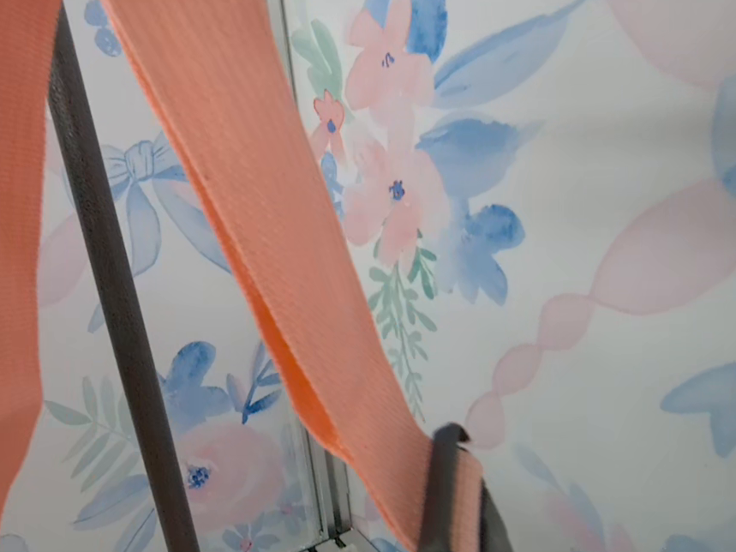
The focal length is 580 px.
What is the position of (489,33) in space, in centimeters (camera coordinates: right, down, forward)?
(5.9, -12.3, 36.3)

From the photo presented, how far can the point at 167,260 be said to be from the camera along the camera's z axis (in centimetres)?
50.8

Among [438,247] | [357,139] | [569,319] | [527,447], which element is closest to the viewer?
[569,319]

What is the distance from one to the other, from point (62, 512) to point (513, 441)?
39.7 centimetres

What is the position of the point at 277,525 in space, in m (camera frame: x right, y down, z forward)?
(-0.102, 0.259, 0.622)

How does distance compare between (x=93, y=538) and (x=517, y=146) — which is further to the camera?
(x=93, y=538)

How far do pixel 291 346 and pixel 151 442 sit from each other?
0.598 feet

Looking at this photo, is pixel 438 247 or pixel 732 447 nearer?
pixel 732 447

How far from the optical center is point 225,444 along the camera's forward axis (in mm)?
571

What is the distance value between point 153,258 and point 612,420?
361 mm

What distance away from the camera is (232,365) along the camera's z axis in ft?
1.85

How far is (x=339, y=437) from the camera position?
0.354 ft

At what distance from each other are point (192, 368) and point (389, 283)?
0.20m

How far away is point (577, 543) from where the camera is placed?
392mm

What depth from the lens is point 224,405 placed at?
565 millimetres

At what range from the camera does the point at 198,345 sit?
53.8 cm

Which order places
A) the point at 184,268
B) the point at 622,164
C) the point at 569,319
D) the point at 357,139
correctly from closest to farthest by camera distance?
the point at 622,164, the point at 569,319, the point at 357,139, the point at 184,268

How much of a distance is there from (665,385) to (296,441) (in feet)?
1.25

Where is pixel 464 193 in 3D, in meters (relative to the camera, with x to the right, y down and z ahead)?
(0.054, -0.047, 0.405)

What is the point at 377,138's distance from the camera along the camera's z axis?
0.46m

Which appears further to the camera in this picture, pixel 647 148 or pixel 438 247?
pixel 438 247

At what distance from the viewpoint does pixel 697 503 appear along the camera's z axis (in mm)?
328

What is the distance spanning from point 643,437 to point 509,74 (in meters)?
0.19
